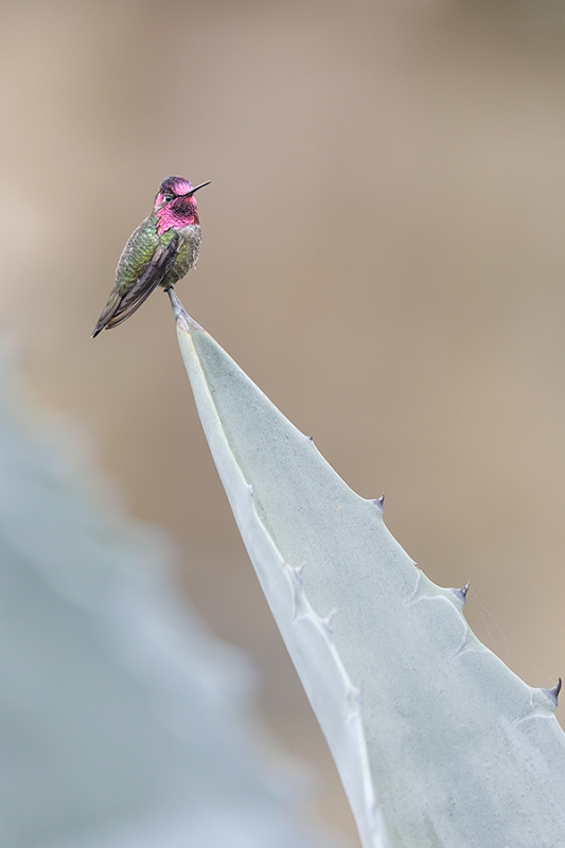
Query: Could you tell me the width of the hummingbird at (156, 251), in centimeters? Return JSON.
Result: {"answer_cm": 3}
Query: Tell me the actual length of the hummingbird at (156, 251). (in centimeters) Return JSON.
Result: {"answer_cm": 9}
